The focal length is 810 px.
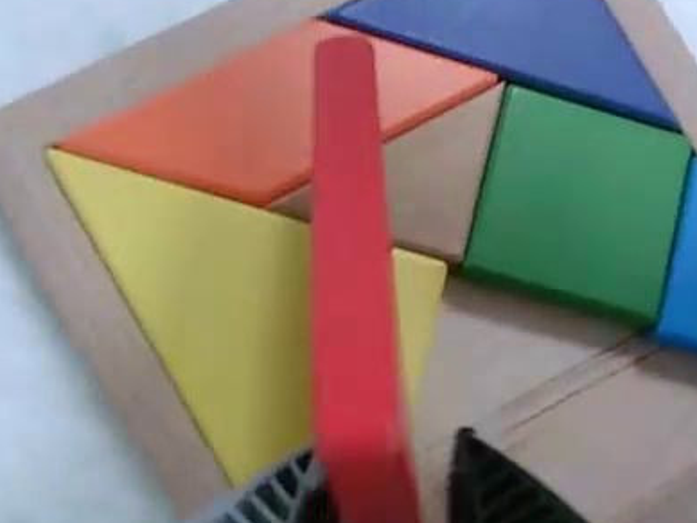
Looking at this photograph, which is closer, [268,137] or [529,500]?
[529,500]

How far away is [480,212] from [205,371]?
0.215 feet

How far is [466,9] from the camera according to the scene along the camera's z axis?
179 millimetres

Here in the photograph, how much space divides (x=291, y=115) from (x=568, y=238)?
0.06 m

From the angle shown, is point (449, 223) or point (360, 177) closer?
point (360, 177)

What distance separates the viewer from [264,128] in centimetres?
17.0

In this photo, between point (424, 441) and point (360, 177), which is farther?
point (424, 441)

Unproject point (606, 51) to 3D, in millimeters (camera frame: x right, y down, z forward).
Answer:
(56, -46, 179)

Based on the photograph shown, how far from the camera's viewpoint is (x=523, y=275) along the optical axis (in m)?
0.17

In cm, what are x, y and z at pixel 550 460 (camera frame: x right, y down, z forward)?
(4.2, 4.1, 16.4)

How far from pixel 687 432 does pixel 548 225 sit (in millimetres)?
53

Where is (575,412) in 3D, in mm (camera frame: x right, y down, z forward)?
(48, 32, 167)

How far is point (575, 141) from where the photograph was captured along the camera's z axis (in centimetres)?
17.4

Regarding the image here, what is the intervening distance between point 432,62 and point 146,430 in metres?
0.10

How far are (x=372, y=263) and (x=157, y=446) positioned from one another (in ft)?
0.25

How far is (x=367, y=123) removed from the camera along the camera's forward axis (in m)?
0.13

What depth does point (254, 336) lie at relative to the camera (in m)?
0.16

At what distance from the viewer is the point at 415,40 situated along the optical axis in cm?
17.7

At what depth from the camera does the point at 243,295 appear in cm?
16.2

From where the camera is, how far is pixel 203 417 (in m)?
0.16
